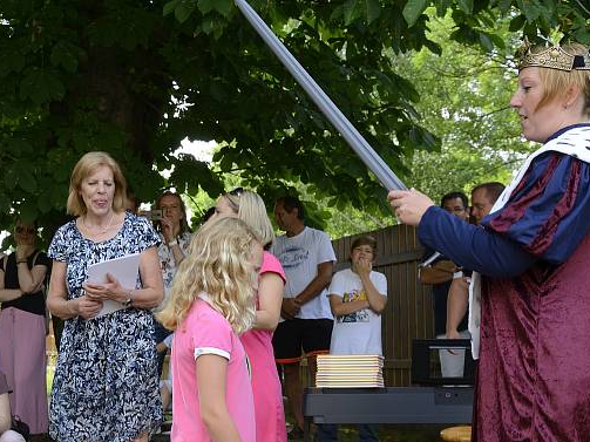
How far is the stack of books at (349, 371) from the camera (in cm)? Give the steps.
Endpoints: (315, 371), (382, 371)
Actual size: about 33.6 cm
Apparent size = 382 - 315 = 67 px
Focal length: about 1160 px
Distance = focal length * actual size / apparent size = 1160 * 33.6 / 67 = 581.7 cm
